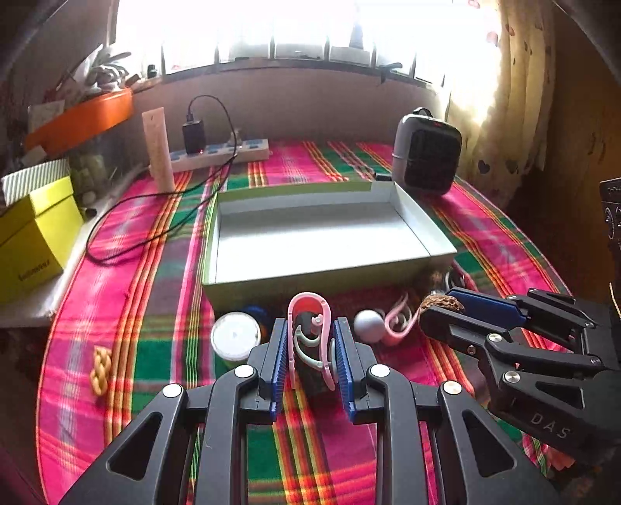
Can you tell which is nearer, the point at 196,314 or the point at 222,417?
the point at 222,417

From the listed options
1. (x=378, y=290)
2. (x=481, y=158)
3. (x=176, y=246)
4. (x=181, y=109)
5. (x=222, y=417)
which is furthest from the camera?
(x=481, y=158)

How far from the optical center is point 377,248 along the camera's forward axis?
0.262 m

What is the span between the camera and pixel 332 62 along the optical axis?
0.453m

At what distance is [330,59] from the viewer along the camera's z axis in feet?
1.494

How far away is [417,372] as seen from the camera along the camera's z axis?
162mm

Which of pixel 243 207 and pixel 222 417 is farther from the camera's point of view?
pixel 243 207

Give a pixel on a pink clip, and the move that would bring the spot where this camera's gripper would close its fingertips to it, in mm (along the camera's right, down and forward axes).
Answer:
(311, 334), offset (1, 2, -10)

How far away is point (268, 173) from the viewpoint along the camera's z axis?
0.388 m

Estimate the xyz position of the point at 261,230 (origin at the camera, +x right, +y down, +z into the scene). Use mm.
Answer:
(-56, -39, 270)

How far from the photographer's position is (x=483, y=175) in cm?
63.1

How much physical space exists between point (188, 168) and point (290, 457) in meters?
0.483

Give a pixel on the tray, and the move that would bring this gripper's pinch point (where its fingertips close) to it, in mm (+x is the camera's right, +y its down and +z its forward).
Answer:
[322,233], offset (14, -70, 143)

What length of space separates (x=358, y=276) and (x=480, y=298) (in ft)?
0.338

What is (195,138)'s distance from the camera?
0.390 metres

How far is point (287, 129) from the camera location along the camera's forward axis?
1.803 feet

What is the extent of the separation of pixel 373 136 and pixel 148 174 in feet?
1.975

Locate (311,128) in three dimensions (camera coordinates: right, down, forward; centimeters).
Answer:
(0.2, -35.9, 56.2)

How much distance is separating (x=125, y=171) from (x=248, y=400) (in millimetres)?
624
